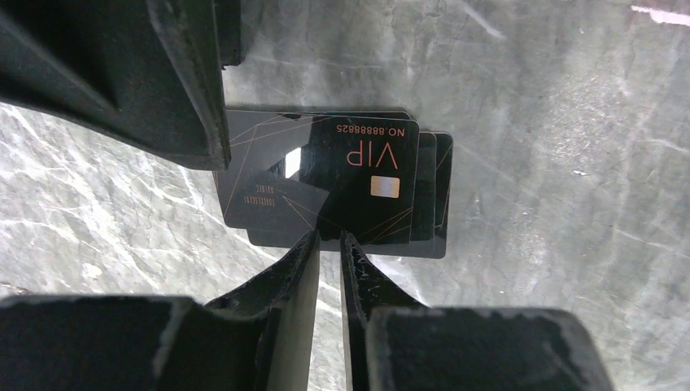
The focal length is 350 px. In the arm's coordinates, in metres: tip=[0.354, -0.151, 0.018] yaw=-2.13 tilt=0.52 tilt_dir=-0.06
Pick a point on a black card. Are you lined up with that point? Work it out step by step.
Black card: pixel (348, 187)
Where the gripper would land: (331, 236)
Error right in the image ≈ 0.008 m
Error up in the image ≈ 0.024 m
Image right, in the arm's axes = (cos(yaw), sin(yaw)) = (cos(-2.13), sin(-2.13)) = (-0.531, -0.848)
Image up, in the arm's axes = (-sin(yaw), cos(yaw)) = (0.848, -0.531)
Move = error right · image right + error up · image up = 0.008 · (-0.531, -0.848) + 0.024 · (0.848, -0.531) = (0.016, -0.020) m
Goal = tip + move = (0.354, -0.151) + (0.016, -0.020) = (0.370, -0.171) m
Distance to move = √(0.016² + (-0.020)²) = 0.026 m
Lined up (within 0.02 m)? 0.026 ≥ 0.02, so no
